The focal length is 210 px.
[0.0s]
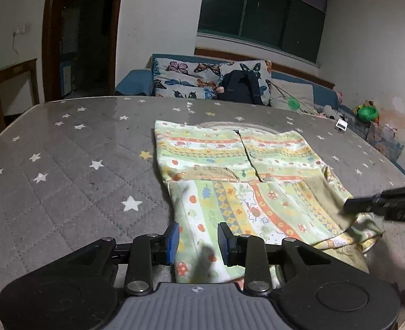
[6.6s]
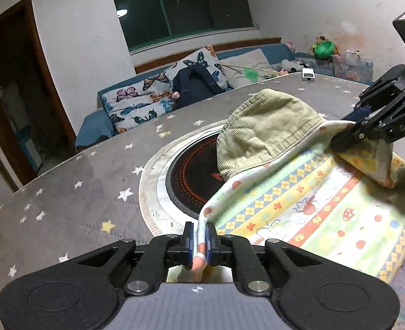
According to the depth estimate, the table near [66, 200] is 0.315 m from the camera.
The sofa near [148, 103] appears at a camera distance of 1.666 m.
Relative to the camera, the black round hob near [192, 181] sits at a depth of 0.283 m.
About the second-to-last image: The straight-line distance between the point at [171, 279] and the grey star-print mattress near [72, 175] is 0.211 m.
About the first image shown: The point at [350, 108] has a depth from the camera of 1.950 m.
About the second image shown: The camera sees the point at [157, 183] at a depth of 0.297 m.
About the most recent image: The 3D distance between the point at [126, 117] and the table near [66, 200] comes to 1.407 m.
